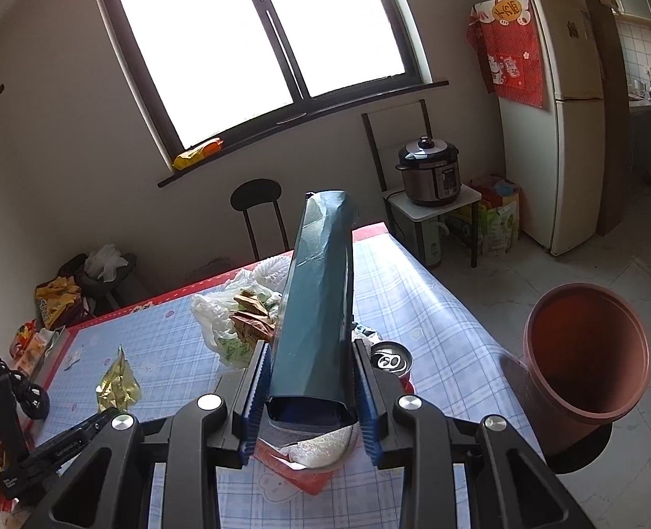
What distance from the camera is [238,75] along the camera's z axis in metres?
1.223

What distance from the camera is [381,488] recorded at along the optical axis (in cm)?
25.2

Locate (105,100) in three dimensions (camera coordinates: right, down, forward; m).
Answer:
(-1.039, -0.804, 0.953)

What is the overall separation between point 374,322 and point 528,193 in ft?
4.873

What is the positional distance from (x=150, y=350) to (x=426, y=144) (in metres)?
1.259

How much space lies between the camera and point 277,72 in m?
1.262

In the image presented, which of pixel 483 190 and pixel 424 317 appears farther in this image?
pixel 483 190

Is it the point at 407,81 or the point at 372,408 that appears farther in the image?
the point at 407,81

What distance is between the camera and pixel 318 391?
8.7cm

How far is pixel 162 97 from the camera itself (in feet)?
3.788

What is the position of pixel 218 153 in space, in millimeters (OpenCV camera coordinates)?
(-495, -525, 1248)

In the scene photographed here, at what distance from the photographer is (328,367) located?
93 mm

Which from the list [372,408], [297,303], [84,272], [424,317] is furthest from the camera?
[84,272]

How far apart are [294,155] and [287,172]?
0.094m

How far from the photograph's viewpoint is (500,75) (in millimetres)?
1098

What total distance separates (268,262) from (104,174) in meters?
1.247

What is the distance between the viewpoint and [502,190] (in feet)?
4.715

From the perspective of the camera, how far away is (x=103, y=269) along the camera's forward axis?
1138 millimetres

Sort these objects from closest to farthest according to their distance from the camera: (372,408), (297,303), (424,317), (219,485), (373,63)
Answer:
(372,408) < (297,303) < (219,485) < (424,317) < (373,63)

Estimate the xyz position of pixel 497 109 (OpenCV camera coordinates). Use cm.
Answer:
(105.9, -93.5, 138.6)

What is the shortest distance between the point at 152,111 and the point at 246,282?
1273 millimetres

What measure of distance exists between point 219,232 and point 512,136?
66.64 inches

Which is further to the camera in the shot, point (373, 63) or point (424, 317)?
point (373, 63)
